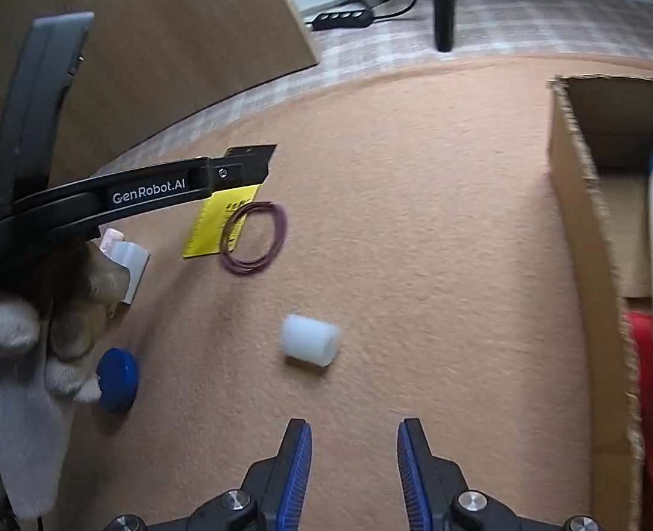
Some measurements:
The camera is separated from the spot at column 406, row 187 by 21.1 cm.
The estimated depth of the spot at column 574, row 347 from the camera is 13.9 cm.
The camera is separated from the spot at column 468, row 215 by 18.8 cm.
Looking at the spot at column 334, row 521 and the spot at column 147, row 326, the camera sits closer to the spot at column 334, row 521.
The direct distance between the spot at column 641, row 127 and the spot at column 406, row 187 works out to 14.2 cm.
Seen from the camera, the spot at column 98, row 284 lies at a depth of 15.5 cm.
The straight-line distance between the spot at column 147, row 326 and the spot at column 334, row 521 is 19.4 cm.
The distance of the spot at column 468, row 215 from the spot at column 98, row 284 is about 19.0 cm.
